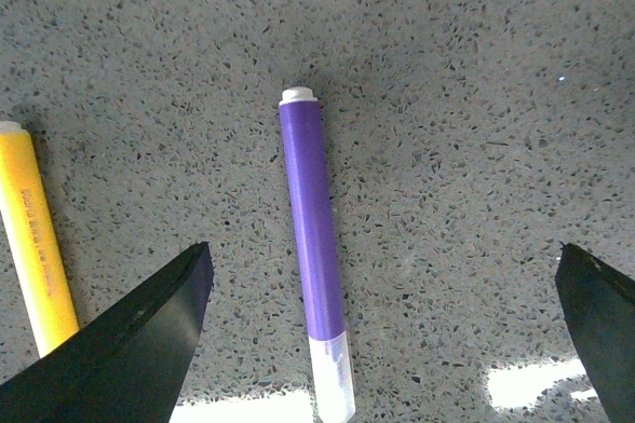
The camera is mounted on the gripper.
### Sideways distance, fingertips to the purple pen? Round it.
Left: 2cm.

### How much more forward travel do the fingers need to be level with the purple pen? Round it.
About 5cm.

